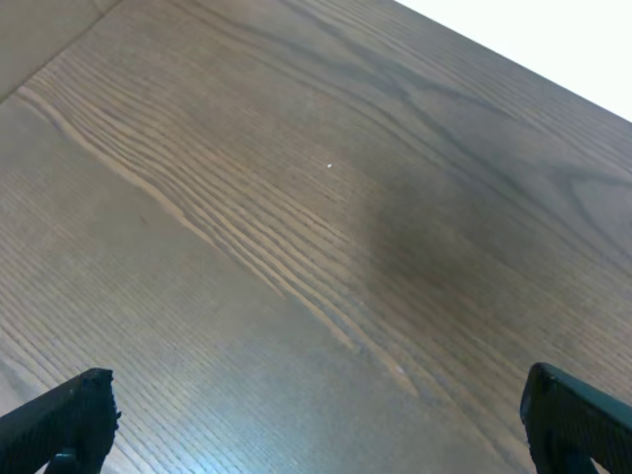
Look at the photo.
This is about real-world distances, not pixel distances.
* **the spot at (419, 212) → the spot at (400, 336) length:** 119 millimeters
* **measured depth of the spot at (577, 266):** 390 millimeters
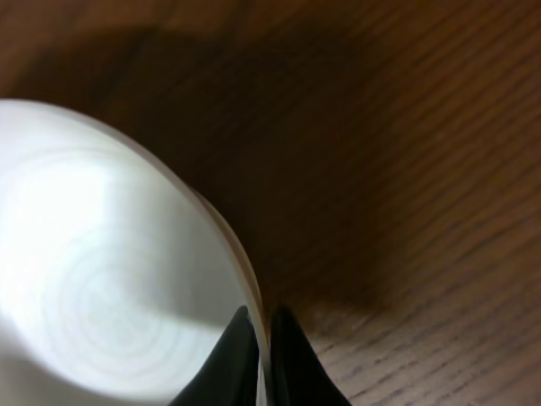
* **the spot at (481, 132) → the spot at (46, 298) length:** 145 millimeters
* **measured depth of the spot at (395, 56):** 107 millimeters
